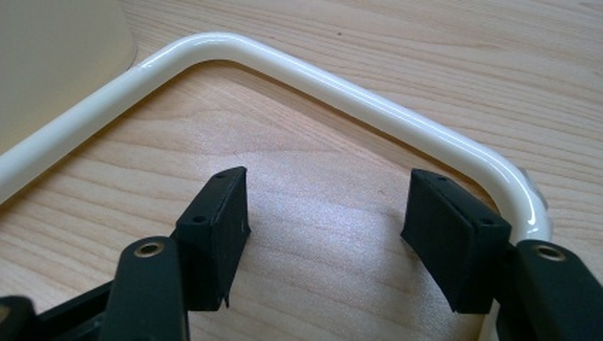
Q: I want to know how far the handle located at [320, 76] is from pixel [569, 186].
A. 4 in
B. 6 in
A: A.
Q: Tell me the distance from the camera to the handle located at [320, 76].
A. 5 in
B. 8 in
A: A.
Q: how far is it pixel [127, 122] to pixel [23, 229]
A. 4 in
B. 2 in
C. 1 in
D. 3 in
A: B.
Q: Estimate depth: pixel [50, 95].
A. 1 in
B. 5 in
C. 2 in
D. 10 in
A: B.
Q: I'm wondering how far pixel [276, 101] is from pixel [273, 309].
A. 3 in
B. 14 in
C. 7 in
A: A.
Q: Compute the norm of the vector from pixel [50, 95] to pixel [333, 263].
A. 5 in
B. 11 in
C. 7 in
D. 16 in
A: A.
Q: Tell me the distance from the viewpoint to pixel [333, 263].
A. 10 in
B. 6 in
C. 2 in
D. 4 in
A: D.
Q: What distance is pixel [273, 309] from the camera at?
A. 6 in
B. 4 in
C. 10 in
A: B.
